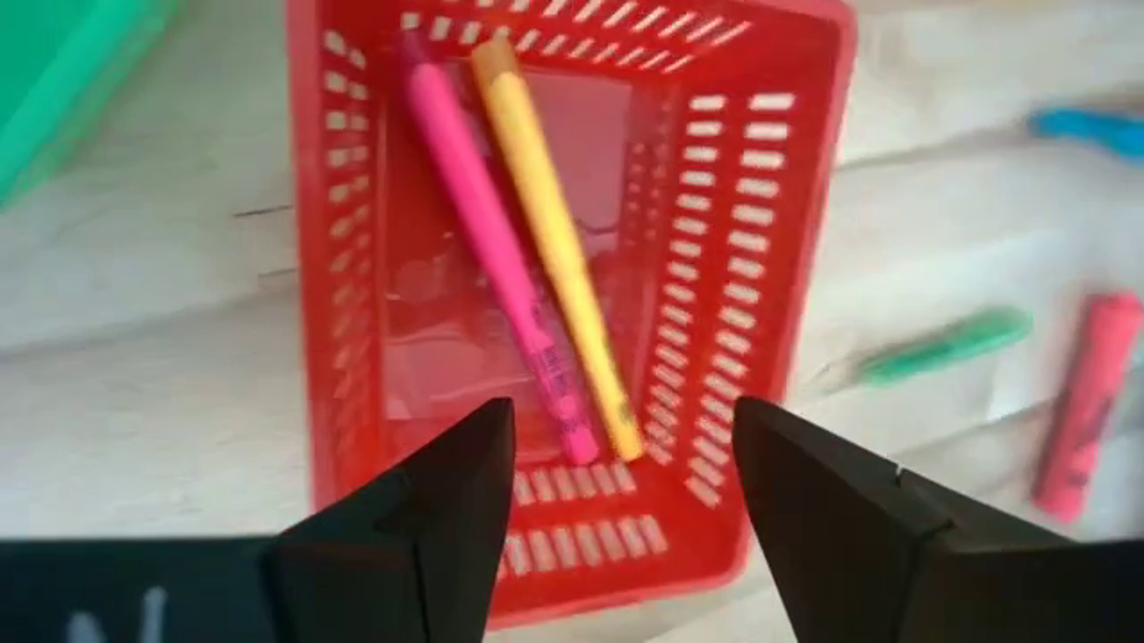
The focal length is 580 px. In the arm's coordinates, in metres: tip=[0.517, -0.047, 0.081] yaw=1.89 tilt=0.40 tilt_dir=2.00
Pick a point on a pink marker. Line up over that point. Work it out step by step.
Pink marker: at (438, 113)
Going straight down, the gripper lands at: (523, 328)
Gap right in the picture ~ -0.021 m
Gap up in the picture ~ 0.058 m
Picture right, in the arm's axes = (cos(yaw), sin(yaw)) = (cos(1.89), sin(1.89)) = (-0.314, 0.949)
Picture up, in the arm's axes = (-sin(yaw), cos(yaw)) = (-0.949, -0.314)
Move = gap right * picture right + gap up * picture up = -0.021 * (-0.314, 0.949) + 0.058 * (-0.949, -0.314) = (-0.048, -0.038) m
New position = tip + move = (0.517, -0.047) + (-0.048, -0.038) = (0.469, -0.085) m
Distance to move = sqrt((-0.048)**2 + (-0.038)**2) = 0.061 m
Lined up to begin with (within 0.02 m)? 0.061 >= 0.02, so no
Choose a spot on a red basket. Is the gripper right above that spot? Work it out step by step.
Red basket: at (689, 90)
Going straight down, the gripper lands at: (523, 328)
Gap right in the picture ~ 0.052 m
Gap up in the picture ~ 0.066 m
Picture right, in the arm's axes = (cos(yaw), sin(yaw)) = (cos(1.89), sin(1.89)) = (-0.314, 0.949)
Picture up, in the arm's axes = (-sin(yaw), cos(yaw)) = (-0.949, -0.314)
Move = gap right * picture right + gap up * picture up = 0.052 * (-0.314, 0.949) + 0.066 * (-0.949, -0.314) = (-0.079, 0.029) m
New position = tip + move = (0.517, -0.047) + (-0.079, 0.029) = (0.438, -0.018) m
Distance to move = sqrt((-0.079)**2 + 0.029**2) = 0.084 m
Lined up (within 0.02 m)? 0.084 >= 0.02, so no
